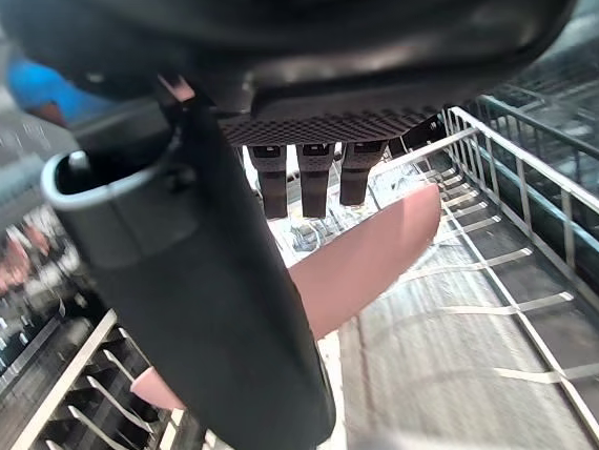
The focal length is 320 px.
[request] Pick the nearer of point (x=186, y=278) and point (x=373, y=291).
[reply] point (x=186, y=278)
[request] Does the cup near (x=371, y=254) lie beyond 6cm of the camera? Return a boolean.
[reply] true
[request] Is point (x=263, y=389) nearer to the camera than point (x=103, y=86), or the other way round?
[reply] point (x=103, y=86)
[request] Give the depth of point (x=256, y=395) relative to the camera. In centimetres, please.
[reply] roughly 7.0cm
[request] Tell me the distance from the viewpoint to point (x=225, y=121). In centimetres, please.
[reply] roughly 6.3cm
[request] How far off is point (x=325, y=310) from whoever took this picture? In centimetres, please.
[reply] roughly 13.5cm
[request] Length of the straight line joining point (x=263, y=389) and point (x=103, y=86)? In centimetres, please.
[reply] roughly 6.5cm
